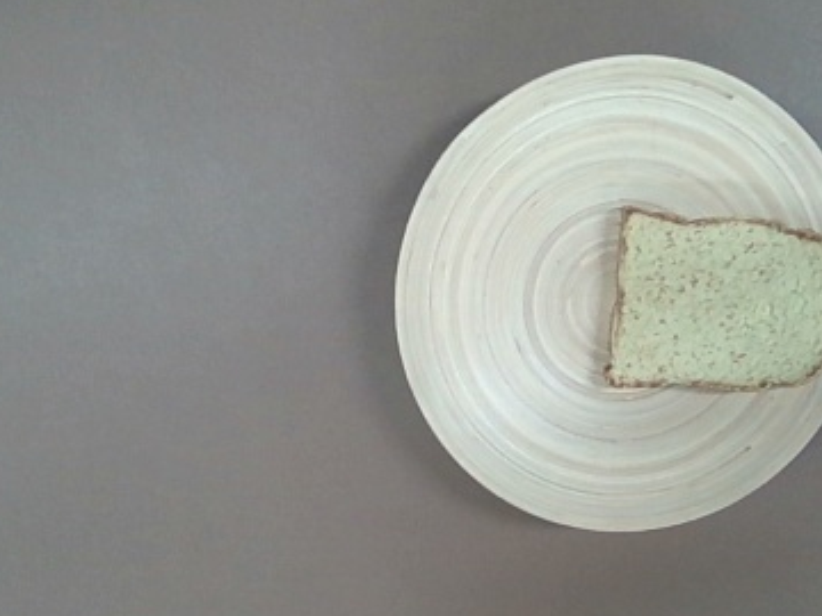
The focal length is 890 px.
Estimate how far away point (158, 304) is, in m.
0.59
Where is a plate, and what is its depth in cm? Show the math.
Location: (505, 297)
Edge pixels: (525, 85), (733, 500)
Apparent span = sqrt((733 - 525)^2 + (500 - 85)^2) = 464 px
True span ≈ 30.0 cm
Distance = focal length * true span / apparent span = 890 * 30.0 / 464 = 57.5 cm
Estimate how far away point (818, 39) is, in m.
0.58
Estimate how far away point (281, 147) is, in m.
0.58
